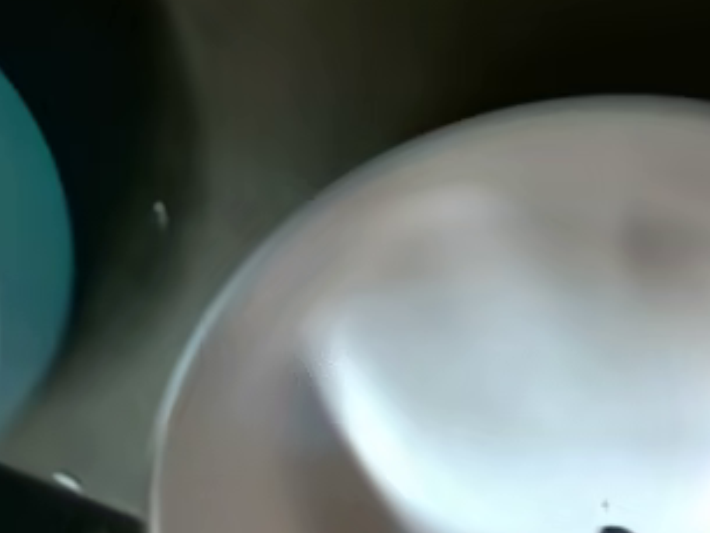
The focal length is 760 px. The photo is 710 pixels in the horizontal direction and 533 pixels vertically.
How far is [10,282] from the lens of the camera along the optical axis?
121mm

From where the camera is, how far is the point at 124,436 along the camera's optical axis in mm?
166

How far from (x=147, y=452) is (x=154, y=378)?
1.8 centimetres

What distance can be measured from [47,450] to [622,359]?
0.13 metres

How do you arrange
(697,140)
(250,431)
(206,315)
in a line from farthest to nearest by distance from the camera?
(206,315) → (250,431) → (697,140)

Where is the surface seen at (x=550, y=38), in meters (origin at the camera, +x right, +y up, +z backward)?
(0.035, 0.041, -0.139)

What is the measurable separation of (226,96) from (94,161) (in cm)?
3.2

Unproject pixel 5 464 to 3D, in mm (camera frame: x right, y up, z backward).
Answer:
(-82, -46, -172)

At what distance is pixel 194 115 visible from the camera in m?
0.15

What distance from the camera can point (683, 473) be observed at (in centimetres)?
14.1

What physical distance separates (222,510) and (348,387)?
0.04 metres

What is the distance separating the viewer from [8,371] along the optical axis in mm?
125

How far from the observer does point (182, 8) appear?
14.9cm

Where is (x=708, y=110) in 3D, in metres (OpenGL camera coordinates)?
(0.063, 0.027, -0.137)

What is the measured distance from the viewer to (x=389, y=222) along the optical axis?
5.40 inches

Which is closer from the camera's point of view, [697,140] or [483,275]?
[697,140]

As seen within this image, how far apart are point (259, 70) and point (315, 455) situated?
0.08 meters

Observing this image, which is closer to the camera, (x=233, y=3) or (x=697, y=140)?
(x=697, y=140)

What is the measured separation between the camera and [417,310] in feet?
0.47

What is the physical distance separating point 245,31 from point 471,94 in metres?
0.04

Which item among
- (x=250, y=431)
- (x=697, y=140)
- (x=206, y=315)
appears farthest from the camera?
(x=206, y=315)

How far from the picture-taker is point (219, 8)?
0.484 ft
